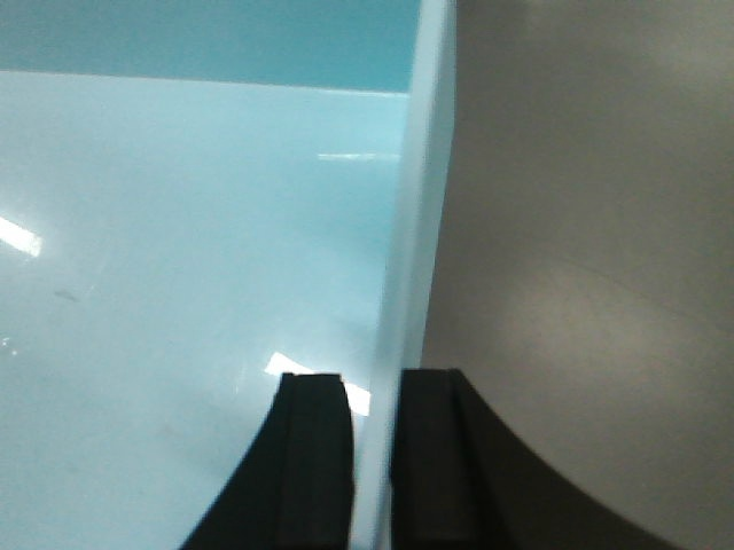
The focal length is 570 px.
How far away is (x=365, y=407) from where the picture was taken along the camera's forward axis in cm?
21.2

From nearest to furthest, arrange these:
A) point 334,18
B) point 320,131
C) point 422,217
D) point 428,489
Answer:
point 428,489, point 422,217, point 334,18, point 320,131

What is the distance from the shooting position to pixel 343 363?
0.686 feet

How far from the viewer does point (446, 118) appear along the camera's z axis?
0.197 metres

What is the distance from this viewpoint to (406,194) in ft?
0.373

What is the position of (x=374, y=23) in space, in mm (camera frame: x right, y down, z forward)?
(3, -72, 175)

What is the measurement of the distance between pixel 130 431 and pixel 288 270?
0.274 feet

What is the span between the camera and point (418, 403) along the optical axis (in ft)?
0.326

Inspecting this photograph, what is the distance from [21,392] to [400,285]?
0.177 m

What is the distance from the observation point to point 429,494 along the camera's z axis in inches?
3.22

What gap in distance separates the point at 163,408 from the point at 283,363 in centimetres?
4.8

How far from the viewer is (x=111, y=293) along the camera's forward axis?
216mm

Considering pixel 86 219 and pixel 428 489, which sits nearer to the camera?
pixel 428 489

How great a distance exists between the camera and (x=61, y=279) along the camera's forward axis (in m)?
0.219

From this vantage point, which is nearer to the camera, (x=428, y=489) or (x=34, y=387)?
(x=428, y=489)

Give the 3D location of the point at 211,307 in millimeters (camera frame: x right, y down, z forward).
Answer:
(-58, 19, 214)

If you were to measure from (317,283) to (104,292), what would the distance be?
0.264 ft

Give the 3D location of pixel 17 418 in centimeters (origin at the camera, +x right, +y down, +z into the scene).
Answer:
(-13.2, 6.1, 21.7)

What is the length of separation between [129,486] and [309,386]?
0.150 m

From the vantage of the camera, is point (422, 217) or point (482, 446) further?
point (422, 217)

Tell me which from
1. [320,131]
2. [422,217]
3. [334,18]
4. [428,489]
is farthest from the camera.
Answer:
[320,131]

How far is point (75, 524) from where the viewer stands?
207mm

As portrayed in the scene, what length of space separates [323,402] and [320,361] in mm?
115
